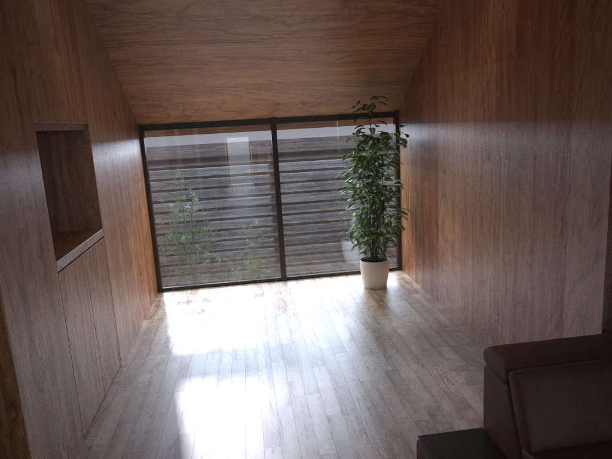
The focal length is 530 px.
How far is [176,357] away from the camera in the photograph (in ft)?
11.7

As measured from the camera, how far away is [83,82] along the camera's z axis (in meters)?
3.15

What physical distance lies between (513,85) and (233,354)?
2.38 meters

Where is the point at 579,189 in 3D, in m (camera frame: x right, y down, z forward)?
(1.18, -0.19, 2.37)

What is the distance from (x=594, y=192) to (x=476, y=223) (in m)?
1.22

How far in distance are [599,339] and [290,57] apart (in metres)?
2.96

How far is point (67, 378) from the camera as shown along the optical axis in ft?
8.19

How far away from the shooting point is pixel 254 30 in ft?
12.4

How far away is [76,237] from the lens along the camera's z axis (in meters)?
3.06

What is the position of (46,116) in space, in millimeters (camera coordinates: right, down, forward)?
(-1265, -548, 2499)

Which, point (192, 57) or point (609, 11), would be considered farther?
point (192, 57)

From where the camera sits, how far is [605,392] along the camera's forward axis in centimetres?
191

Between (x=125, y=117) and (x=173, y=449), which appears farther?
(x=125, y=117)

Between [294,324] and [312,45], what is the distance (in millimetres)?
2109

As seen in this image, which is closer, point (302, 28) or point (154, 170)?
point (302, 28)

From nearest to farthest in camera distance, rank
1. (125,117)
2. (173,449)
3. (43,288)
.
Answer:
(43,288) < (173,449) < (125,117)

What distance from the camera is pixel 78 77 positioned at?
120 inches

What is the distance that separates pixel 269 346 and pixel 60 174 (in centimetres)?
173

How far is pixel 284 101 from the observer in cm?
463

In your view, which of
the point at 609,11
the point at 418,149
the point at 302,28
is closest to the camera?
the point at 609,11

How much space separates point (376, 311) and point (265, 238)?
1427 mm

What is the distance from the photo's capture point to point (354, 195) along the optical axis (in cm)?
448

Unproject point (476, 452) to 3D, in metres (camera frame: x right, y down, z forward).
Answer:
(0.64, 0.86, 2.08)
